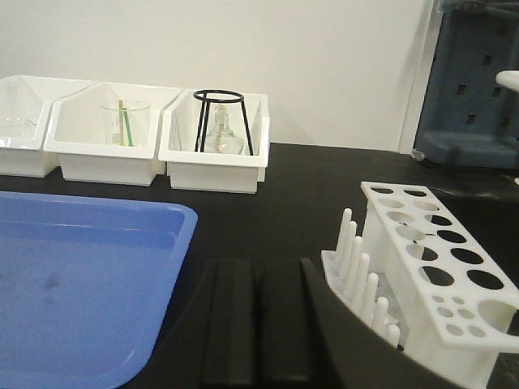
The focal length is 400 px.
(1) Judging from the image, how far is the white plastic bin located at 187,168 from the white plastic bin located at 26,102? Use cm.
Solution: 38.0
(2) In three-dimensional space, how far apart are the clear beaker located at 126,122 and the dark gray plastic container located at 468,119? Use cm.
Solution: 64.6
